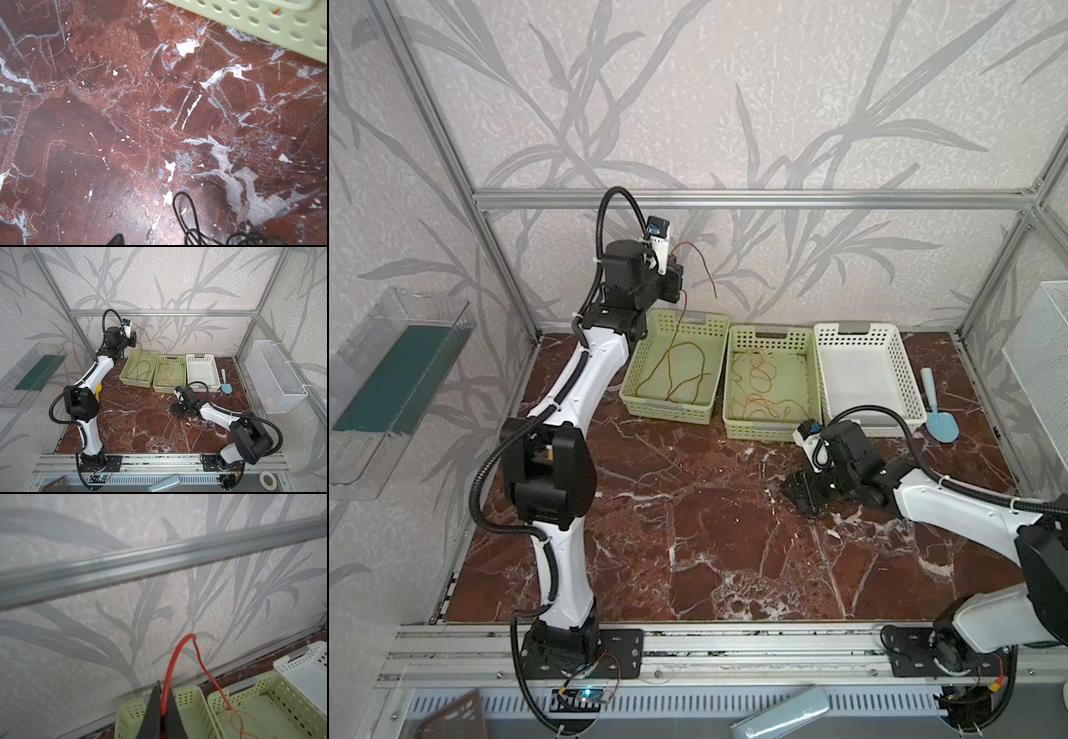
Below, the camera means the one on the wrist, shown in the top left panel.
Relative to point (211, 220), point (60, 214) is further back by 7 cm.
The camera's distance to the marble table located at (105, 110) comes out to 21 cm.
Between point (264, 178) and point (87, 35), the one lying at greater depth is point (87, 35).
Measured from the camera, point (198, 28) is 17 cm away.
